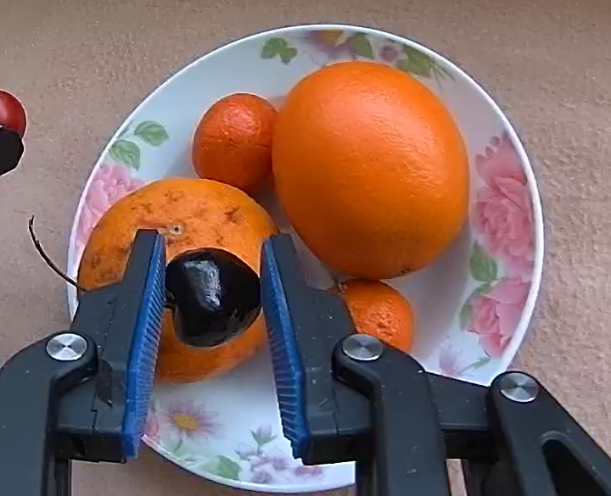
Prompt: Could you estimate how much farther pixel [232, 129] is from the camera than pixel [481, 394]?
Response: Approx. 10.0 cm.

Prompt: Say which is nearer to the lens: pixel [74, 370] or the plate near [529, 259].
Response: Pixel [74, 370].

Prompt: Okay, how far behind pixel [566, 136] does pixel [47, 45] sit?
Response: Approx. 8.3 cm.

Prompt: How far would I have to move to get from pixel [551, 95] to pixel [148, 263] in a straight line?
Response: Approx. 18.2 cm.

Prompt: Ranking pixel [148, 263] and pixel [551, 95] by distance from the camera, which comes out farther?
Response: Pixel [551, 95].

